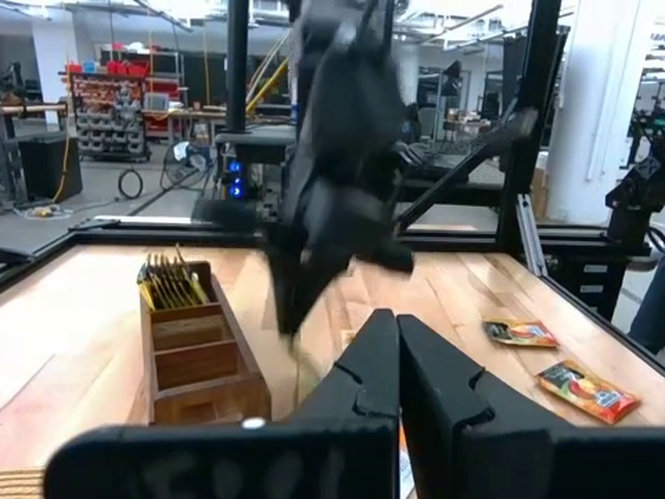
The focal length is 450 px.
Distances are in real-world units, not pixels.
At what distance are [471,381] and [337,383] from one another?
0.070 ft

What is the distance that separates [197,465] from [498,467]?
32mm

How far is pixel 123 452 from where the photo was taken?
3.7cm

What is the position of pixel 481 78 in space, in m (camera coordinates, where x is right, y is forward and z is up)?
(1.479, 4.357, 1.695)

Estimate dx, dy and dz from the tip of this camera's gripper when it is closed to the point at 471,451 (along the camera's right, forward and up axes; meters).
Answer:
(0.001, -0.053, -0.006)

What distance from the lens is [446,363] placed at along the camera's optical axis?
0.250 ft

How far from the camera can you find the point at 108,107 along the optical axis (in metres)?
4.562

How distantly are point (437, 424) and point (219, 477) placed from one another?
0.041m

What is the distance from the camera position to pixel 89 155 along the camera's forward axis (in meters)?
4.703

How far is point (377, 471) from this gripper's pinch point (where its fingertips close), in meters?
0.073

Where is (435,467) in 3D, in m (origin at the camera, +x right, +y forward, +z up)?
(0.016, 0.069, -0.034)

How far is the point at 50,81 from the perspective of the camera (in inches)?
185.79

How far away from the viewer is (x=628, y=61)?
3364 millimetres

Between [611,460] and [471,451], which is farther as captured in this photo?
[471,451]

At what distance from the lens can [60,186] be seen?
3928 mm

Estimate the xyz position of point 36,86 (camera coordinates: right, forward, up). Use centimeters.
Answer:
(-299.4, 471.7, 165.3)

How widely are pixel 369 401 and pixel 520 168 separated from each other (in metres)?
0.877

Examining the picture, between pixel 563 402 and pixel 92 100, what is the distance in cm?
511.8

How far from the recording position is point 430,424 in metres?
0.072

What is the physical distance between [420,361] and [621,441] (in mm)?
46

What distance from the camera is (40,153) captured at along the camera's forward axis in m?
3.847
